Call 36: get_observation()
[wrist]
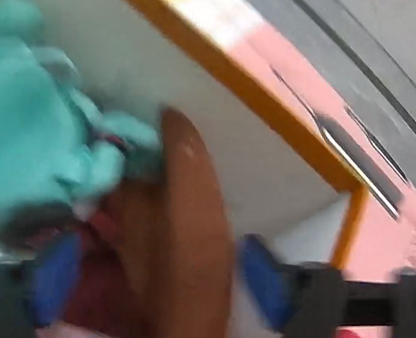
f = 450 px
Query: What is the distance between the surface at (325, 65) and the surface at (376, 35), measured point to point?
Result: ~40 centimeters
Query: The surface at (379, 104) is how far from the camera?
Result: ~123 centimeters
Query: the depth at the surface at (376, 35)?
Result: ~143 centimeters
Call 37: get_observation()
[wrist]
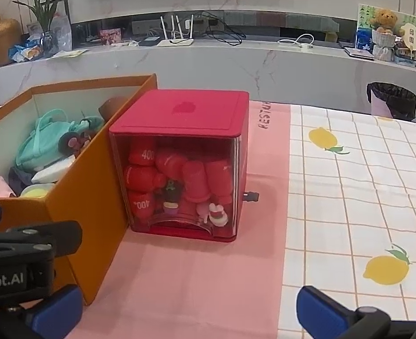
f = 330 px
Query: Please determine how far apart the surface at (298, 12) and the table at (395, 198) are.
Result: ~164 centimeters
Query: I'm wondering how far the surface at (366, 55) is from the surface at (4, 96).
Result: ~242 centimeters
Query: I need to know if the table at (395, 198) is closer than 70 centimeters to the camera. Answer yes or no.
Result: yes
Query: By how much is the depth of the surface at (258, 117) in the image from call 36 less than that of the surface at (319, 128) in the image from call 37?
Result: 36 centimeters
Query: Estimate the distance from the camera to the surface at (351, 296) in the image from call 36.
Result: ~9 centimeters
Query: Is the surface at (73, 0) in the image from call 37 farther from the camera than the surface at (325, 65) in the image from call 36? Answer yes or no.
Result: yes
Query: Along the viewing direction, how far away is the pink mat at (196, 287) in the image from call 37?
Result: ~30 centimeters
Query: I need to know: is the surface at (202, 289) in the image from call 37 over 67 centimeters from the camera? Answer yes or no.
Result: no
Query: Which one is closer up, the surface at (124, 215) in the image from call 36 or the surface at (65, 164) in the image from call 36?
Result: the surface at (65, 164) in the image from call 36
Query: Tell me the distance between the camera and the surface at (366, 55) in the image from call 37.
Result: ~158 centimeters
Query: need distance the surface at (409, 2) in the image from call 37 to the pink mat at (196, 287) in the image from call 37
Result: ~199 centimeters
